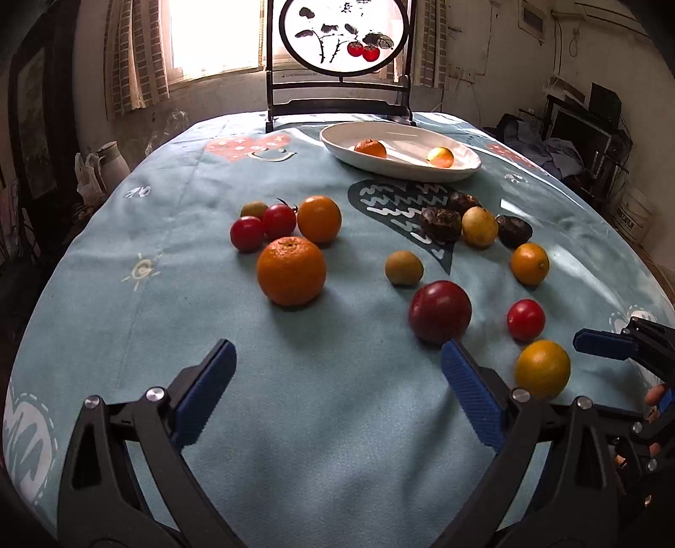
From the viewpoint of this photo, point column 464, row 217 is 22.4 centimetres away.
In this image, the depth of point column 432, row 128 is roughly 58.1 centimetres.
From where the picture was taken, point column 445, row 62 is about 83.8 centimetres away.
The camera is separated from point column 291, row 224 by 21.6 centimetres.
